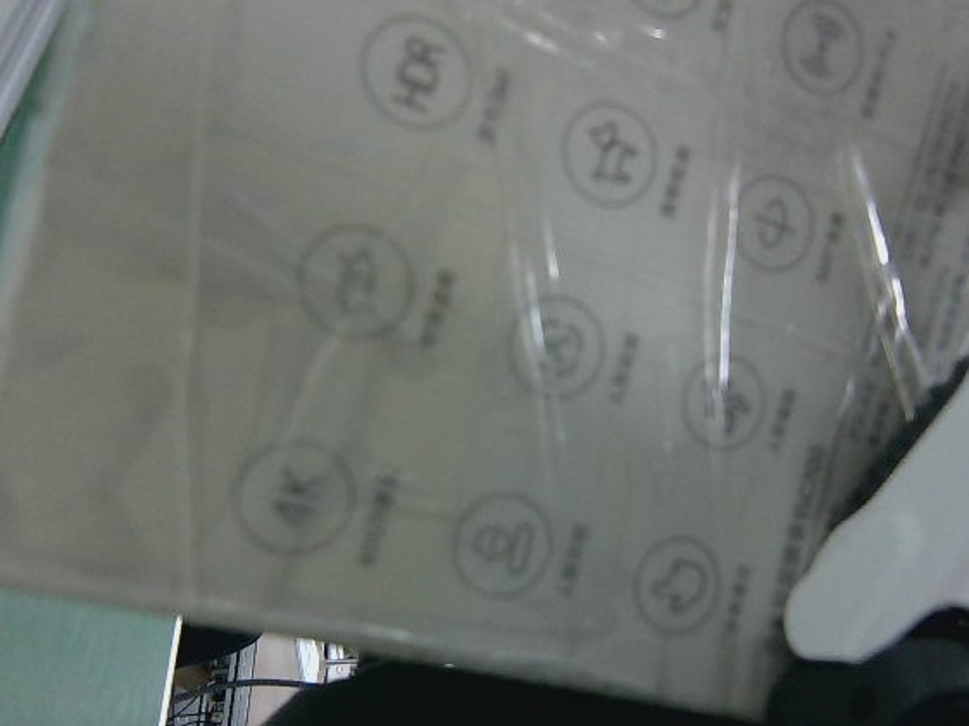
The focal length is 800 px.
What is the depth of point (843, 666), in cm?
9.0
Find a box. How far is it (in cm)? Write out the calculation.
Pixel: (490, 345)
Opposite edges: (14, 208), (947, 375)
Span in pixels = sqrt((947 - 14)**2 + (375 - 208)**2) = 948 px
Physical span ~ 10.4 cm
Depth = focal length * physical span / span in pixels = 800 * 10.4 / 948 = 8.8 cm
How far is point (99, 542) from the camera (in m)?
0.07
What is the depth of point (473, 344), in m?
0.08
